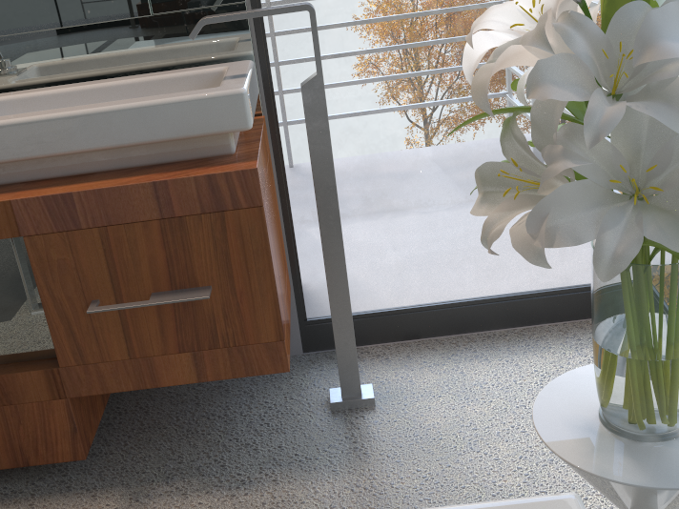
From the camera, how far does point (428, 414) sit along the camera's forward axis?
2.08 metres

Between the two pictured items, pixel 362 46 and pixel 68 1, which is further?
pixel 362 46

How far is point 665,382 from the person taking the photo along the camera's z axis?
1.08 meters

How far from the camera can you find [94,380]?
188cm

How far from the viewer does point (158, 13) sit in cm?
203

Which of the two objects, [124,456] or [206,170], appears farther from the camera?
[124,456]

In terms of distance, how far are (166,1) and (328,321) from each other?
96 centimetres

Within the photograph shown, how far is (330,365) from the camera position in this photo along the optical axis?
234cm

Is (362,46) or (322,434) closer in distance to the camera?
(322,434)

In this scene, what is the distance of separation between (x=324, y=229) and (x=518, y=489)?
710mm

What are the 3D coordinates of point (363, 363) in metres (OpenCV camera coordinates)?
(0.07, 0.30, 2.33)

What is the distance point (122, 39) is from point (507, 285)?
5467mm

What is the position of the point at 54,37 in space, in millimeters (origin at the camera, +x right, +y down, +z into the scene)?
(-692, -527, 2035)

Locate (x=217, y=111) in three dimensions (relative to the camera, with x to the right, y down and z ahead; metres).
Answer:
(-0.25, -0.29, 1.72)

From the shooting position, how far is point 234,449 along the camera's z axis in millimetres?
2028

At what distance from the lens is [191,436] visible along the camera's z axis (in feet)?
6.89

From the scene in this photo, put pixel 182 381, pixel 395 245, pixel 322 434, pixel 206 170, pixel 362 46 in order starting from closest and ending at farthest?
1. pixel 206 170
2. pixel 182 381
3. pixel 322 434
4. pixel 362 46
5. pixel 395 245

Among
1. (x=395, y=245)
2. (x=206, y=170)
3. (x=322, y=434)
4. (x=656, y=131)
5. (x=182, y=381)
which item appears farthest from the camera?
(x=395, y=245)

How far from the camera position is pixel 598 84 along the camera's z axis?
0.99m

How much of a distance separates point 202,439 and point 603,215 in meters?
1.39

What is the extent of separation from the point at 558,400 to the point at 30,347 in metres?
1.21

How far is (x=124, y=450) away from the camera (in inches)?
81.6

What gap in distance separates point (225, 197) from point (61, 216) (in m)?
0.34
